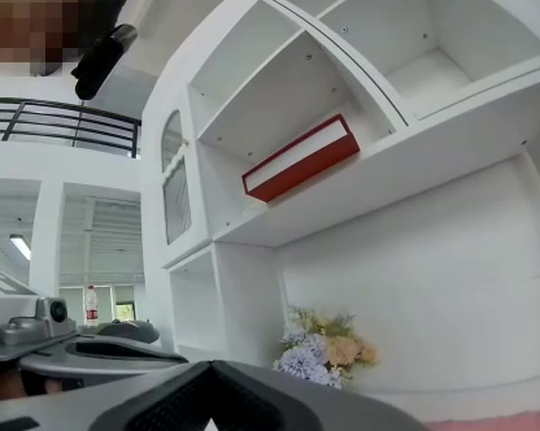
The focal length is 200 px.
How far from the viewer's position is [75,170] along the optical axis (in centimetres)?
133.7

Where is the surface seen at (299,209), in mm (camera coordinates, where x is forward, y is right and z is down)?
(361, 52, -11)

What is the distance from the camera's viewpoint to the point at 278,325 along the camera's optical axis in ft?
1.57

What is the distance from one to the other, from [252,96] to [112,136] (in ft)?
8.16

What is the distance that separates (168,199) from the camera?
610mm

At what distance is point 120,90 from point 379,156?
11.780 feet

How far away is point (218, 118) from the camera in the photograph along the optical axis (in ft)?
1.62

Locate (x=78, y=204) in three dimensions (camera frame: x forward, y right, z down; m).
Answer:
(1.528, -2.031, -0.240)

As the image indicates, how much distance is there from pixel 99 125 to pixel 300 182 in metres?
2.86

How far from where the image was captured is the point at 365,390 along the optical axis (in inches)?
13.76

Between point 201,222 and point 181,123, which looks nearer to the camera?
point 201,222

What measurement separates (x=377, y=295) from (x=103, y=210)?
2576 millimetres

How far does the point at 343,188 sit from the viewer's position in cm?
31.7

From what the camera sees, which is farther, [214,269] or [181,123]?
[181,123]

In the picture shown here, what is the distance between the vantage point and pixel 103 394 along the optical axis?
0.04 metres

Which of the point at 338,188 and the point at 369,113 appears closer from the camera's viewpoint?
the point at 338,188

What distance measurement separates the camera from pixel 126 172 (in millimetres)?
1745
